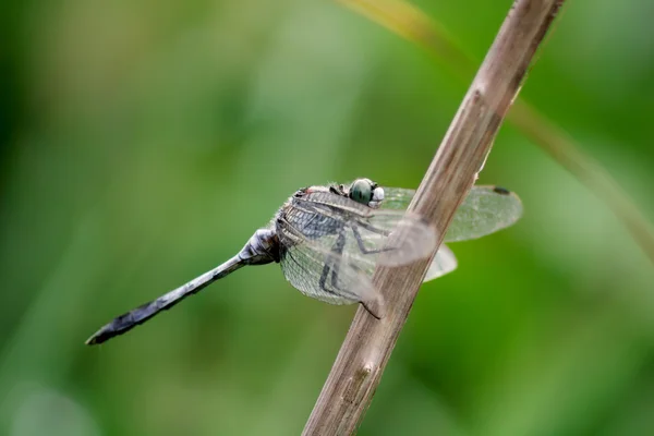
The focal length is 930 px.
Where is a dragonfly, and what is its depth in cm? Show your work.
Location: (344, 244)
Opposite edges: (86, 342), (518, 198)
Span in the image = sqrt((518 - 86)^2 + (342 - 198)^2) = 455 px
Physical span: about 6.5 cm
Depth = focal length * physical span / span in the image = 930 * 6.5 / 455 = 13.3 cm
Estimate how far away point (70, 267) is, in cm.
16.7
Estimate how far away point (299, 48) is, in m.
0.171
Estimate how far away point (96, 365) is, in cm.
16.5
